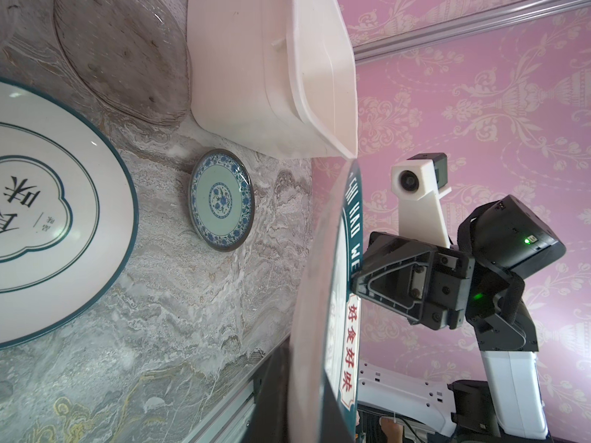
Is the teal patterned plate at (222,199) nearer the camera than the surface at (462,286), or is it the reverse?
surface at (462,286)
